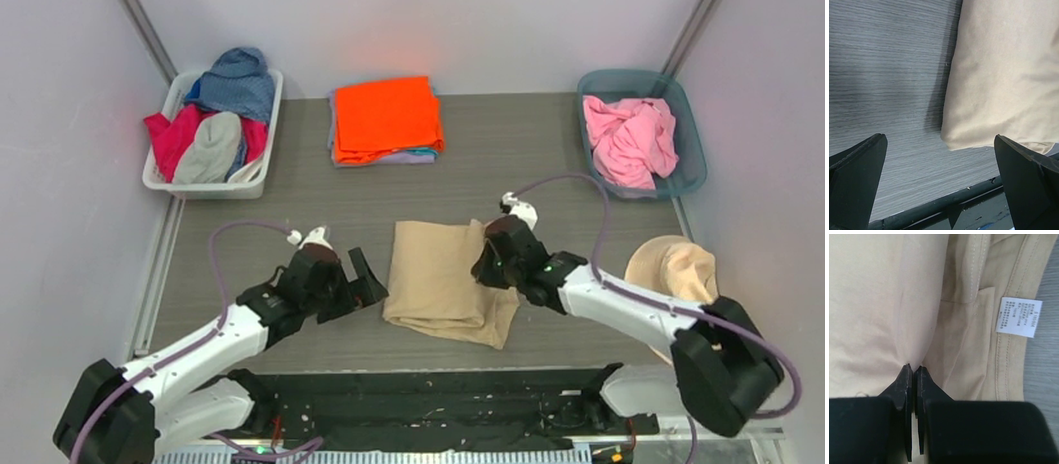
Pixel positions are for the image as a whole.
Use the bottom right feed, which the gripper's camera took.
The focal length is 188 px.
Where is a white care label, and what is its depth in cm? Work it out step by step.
Pixel: (1018, 316)
Edges: (1016, 334), (1021, 298)
Size in pixels = sqrt((1021 - 1016)^2 + (334 - 298)^2) = 36 px
Real size ≈ 3.2 cm
Distance = focal length * real size / size in pixels = 188 * 3.2 / 36 = 16.7 cm
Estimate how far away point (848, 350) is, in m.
0.216
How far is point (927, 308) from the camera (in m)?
0.150
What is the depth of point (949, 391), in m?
0.201
